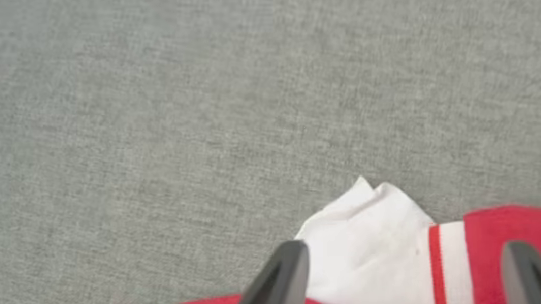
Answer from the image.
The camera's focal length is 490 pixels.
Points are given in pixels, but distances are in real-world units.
- Estimate the distance that separates the spot at pixel (x=10, y=159) and the spot at pixel (x=469, y=195). A rough figure will do.
- About 18 cm
- Estimate the distance that separates the spot at pixel (x=498, y=151) and the spot at pixel (x=130, y=222). A rough figure will do.
- About 13 cm
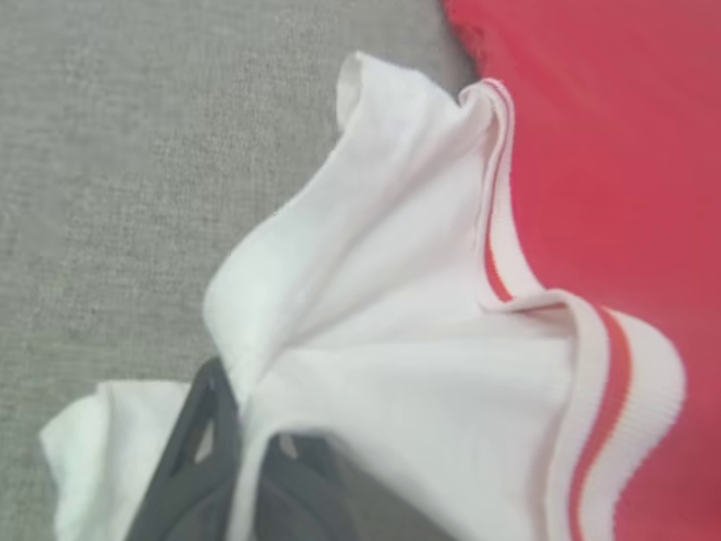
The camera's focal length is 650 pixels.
- Estimate the distance that separates the spot at pixel (x=184, y=99) and the spot at pixel (x=264, y=100). A rough figure will do.
- About 3 cm
- Estimate the distance that separates the spot at pixel (x=141, y=83) and the spot at pixel (x=684, y=62). A rough figure will do.
- About 24 cm
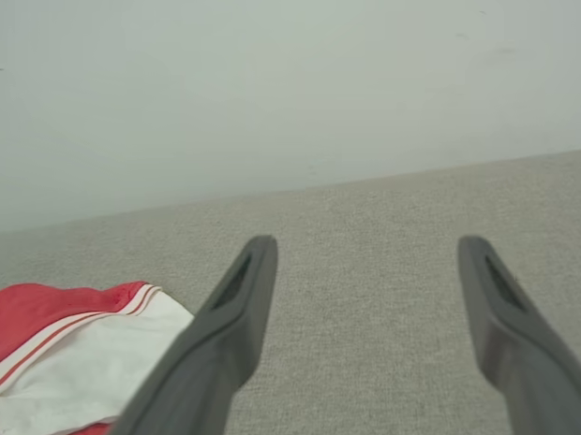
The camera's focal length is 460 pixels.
- Estimate the distance that separates the spot at pixel (x=298, y=134) and the spot at pixel (x=382, y=357). A rough figure will do.
- About 42 cm
- Estimate the distance that separates the spot at pixel (x=350, y=261) and the spot at pixel (x=94, y=143). A rough figure will do.
- About 49 cm
